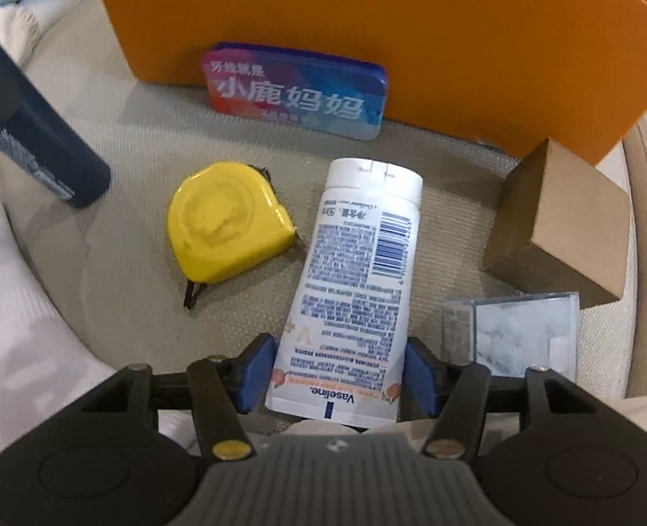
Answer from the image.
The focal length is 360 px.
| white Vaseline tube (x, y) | column 356, row 281 |
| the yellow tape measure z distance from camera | 15.9 cm |
